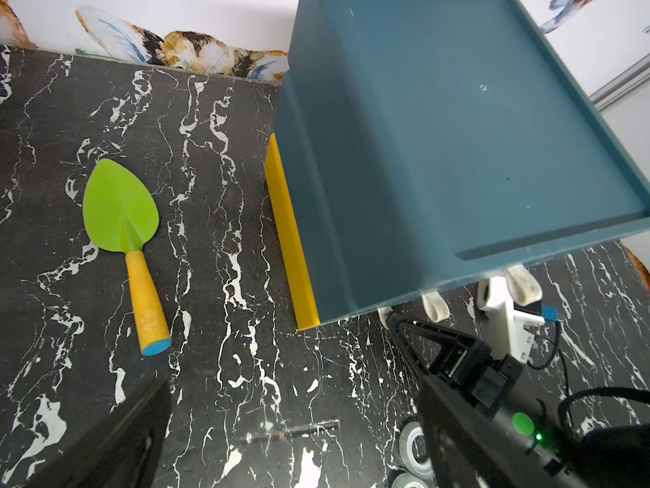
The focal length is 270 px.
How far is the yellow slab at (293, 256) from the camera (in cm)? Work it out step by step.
True span: about 19.8 cm
Edges: (268, 144), (309, 327)
Span in pixels = sqrt((309 - 268)^2 + (327 - 144)^2) = 188 px
Distance from the camera = focal length * true span / span in pixels = 270 * 19.8 / 188 = 28.4 cm
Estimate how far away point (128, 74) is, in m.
0.38
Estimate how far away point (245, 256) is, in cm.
32.6
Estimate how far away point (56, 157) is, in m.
0.32
